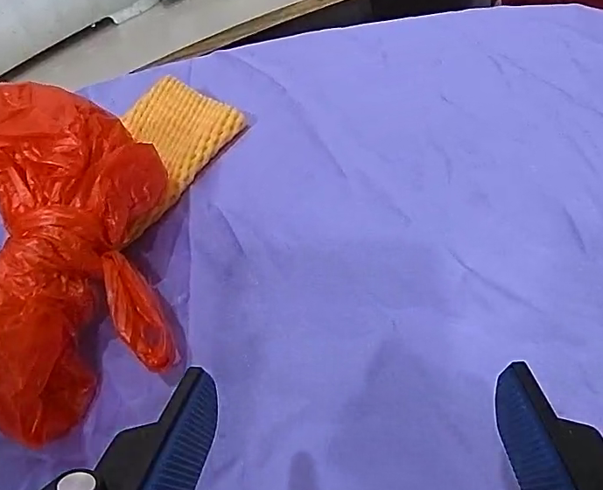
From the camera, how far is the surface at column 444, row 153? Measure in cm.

25.8 cm

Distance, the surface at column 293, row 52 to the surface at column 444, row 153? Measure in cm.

15.2 cm

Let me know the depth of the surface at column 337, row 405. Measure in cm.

18.9 cm

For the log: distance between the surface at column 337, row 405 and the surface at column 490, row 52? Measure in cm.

23.7 cm

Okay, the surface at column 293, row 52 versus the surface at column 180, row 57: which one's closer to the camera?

The surface at column 293, row 52

